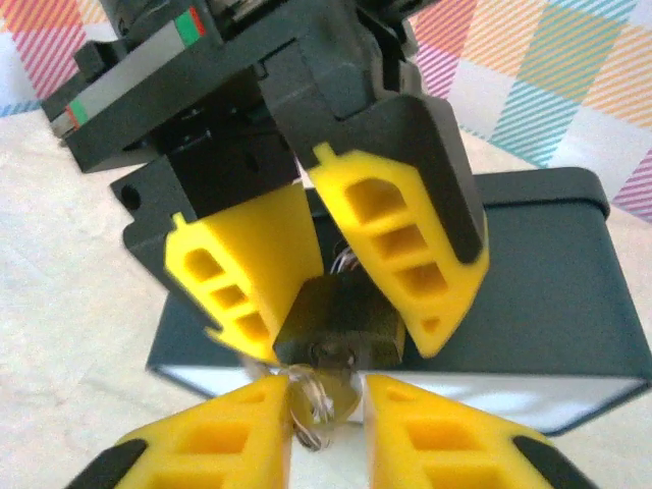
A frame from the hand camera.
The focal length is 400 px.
> How far off is the spot at (495, 336) from whoever took this picture? (Unit: centimeters) Digits only.
12.2
> Between the spot at (216, 186) and the spot at (322, 155), how far is it? (Unit: centimeters) Digits only.
3.6
> depth of the spot at (322, 155)
(Unit: centimeters) Digits only.
7.6
> Work out how far the spot at (54, 75) is from the spot at (588, 240). (Unit: centimeters) Digits only.
67.2
> Please tell me the depth of the spot at (54, 75) as seen from the camera. (Unit: centimeters) Digits only.
55.7
> Find which of the spot at (343, 74) and the spot at (588, 240) lies farther from the camera.
spot at (588, 240)
> The spot at (216, 186) — depth? (Unit: centimeters) Digits only.
10.0
